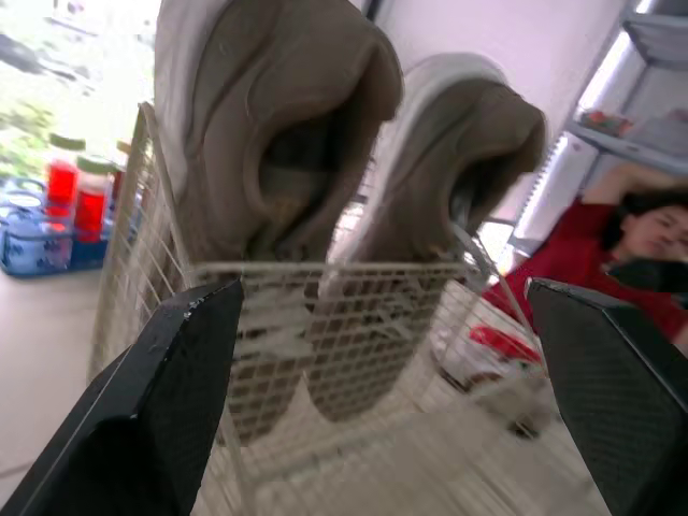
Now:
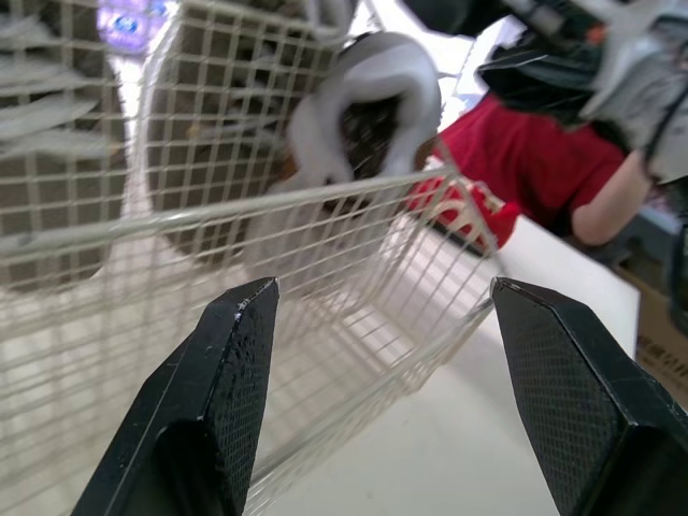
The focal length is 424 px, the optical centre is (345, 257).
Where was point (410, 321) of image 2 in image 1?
[492, 477]
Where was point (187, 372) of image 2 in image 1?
on the gripper
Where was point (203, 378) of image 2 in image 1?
on the gripper
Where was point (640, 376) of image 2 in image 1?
on the gripper
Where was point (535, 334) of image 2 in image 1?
on the gripper
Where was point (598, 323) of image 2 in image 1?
on the gripper
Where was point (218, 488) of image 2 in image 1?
on the gripper
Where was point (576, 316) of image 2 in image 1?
on the gripper
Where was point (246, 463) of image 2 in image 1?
on the gripper
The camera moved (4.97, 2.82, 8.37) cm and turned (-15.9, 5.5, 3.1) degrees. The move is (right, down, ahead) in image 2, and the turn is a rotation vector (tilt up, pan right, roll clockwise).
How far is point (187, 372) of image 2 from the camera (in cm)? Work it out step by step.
Match in image 1: it moves with the camera, so can't triangulate
Depth by eye ≈ 6.3 cm
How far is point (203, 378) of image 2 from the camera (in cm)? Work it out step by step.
Match in image 1: it moves with the camera, so can't triangulate
Depth by eye ≈ 6.2 cm
